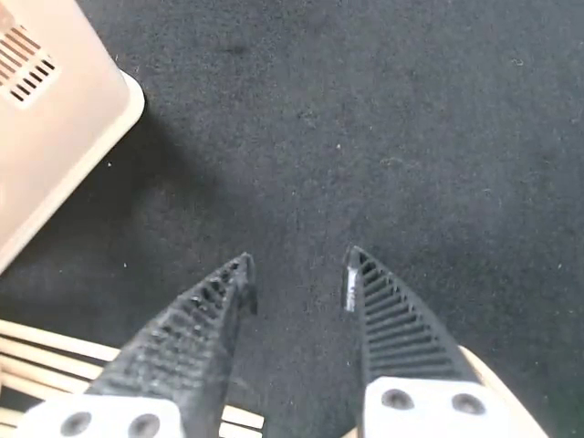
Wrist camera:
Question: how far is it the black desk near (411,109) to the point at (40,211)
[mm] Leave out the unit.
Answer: 192

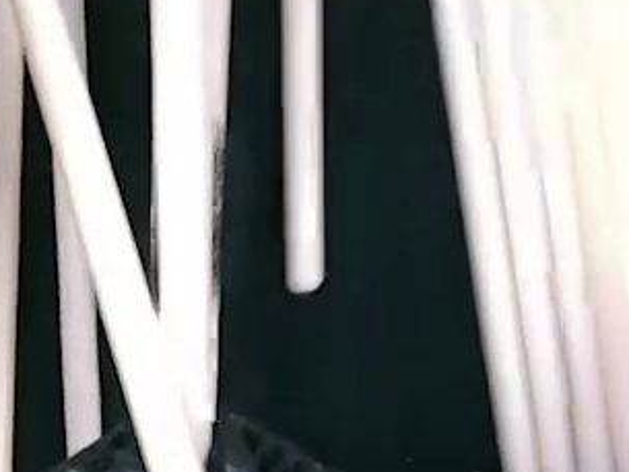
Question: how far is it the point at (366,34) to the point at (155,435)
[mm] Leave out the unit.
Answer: 74

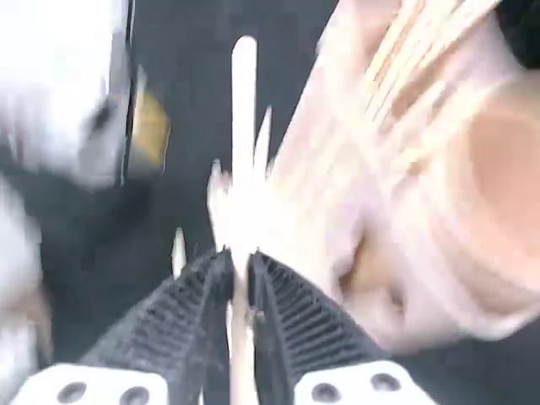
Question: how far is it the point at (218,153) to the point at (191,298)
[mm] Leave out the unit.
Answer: 213

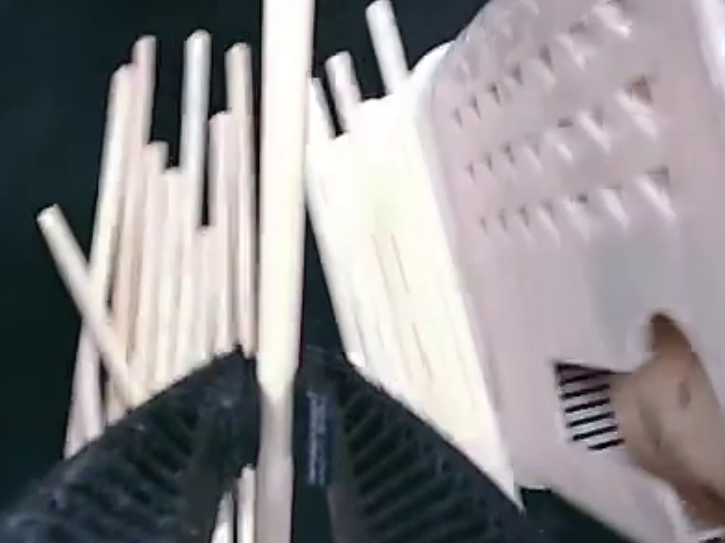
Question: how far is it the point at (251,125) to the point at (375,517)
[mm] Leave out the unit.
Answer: 175

